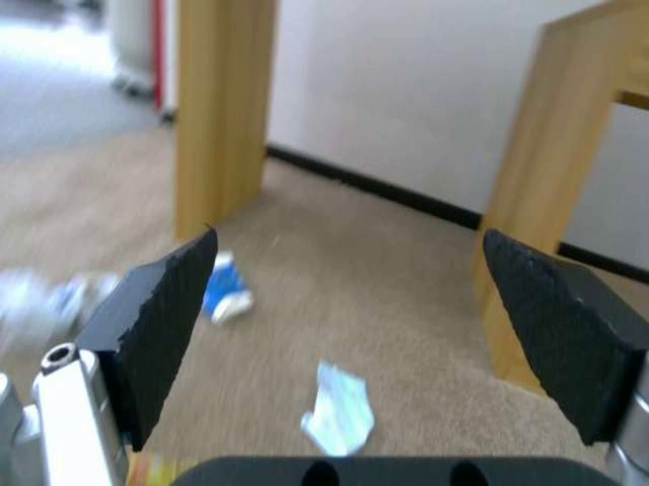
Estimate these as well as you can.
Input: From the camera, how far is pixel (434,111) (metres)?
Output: Around 1.105 m
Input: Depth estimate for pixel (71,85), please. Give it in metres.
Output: Around 1.583 m
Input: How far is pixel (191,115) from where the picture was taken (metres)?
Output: Around 0.643 m
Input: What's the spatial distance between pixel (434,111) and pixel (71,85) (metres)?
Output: Around 1.709 m
